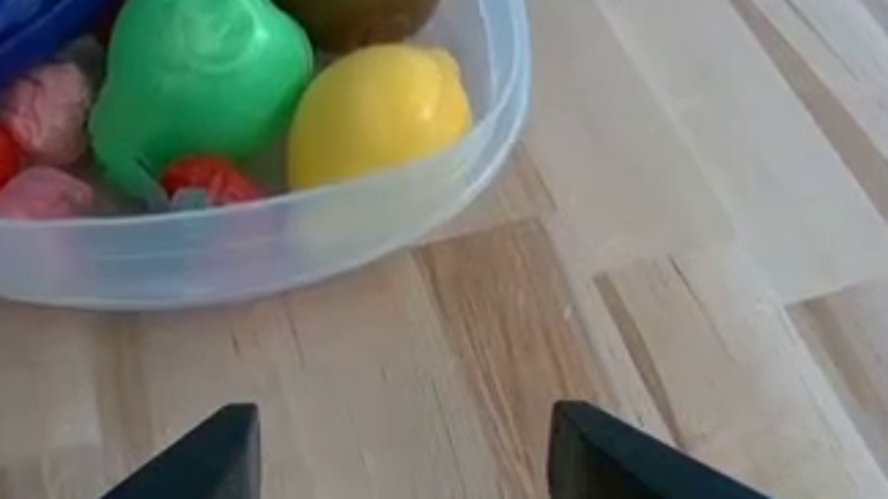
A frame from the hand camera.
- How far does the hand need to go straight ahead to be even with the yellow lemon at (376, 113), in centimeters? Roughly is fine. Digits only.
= 11
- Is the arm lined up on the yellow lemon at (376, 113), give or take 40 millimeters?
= yes
